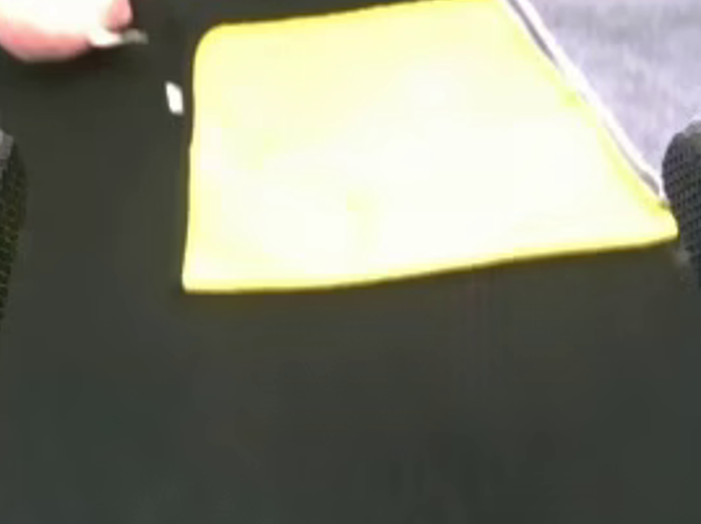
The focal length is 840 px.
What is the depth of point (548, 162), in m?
0.542
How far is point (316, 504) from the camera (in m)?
0.407
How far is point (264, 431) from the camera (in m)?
0.438
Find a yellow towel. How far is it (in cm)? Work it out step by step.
Location: (405, 157)
Edges: (190, 167), (593, 117)
Span in pixels = √((593 - 190)² + (167 - 117)²) = 406 px
Real span ≈ 27.5 cm
Distance from the camera = focal length · real span / span in pixels = 840 · 27.5 / 406 = 56.9 cm
